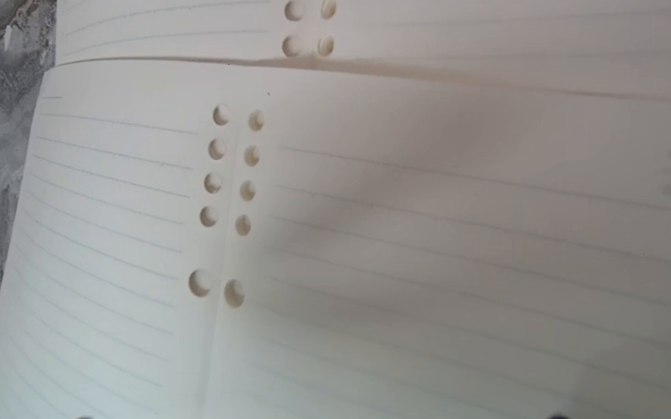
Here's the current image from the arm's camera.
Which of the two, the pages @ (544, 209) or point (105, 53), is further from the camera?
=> point (105, 53)
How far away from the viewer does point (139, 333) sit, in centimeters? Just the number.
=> 16.0
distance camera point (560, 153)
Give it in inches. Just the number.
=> 4.3
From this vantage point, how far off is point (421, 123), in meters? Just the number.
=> 0.119
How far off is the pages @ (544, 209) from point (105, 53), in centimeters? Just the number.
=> 16.8
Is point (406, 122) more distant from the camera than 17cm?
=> No.
